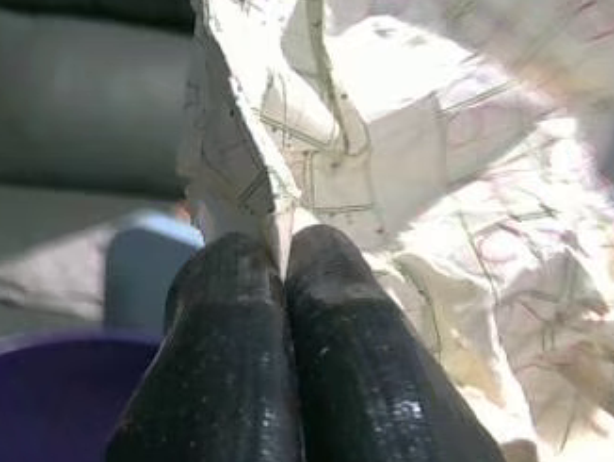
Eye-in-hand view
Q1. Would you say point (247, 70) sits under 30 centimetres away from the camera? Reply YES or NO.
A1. YES

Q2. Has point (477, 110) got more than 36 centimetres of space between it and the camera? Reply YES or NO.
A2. NO

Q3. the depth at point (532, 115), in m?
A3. About 0.167 metres

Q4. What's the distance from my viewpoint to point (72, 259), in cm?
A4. About 85.9 centimetres

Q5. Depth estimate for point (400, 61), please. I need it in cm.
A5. About 15.6 centimetres

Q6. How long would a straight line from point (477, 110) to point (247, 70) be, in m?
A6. About 0.057 metres

